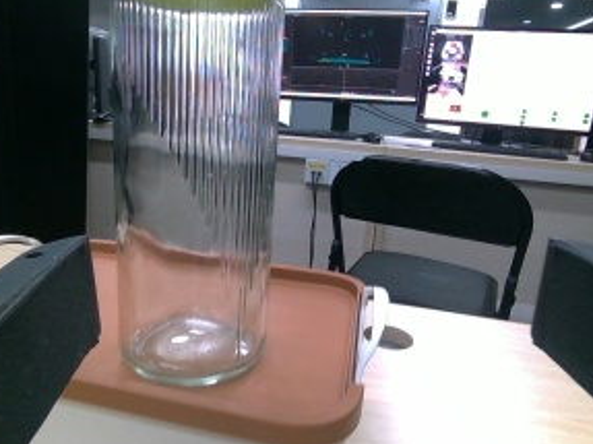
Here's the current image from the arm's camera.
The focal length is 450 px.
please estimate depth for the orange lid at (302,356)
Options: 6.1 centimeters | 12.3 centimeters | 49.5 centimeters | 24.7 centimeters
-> 24.7 centimeters
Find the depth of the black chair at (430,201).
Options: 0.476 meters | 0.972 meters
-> 0.972 meters
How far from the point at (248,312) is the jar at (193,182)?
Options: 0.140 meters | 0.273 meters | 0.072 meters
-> 0.072 meters
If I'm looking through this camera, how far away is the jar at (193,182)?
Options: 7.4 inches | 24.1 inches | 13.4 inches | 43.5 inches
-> 7.4 inches
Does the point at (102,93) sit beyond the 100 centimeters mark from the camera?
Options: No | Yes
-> Yes
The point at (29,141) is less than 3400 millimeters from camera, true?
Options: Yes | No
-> Yes
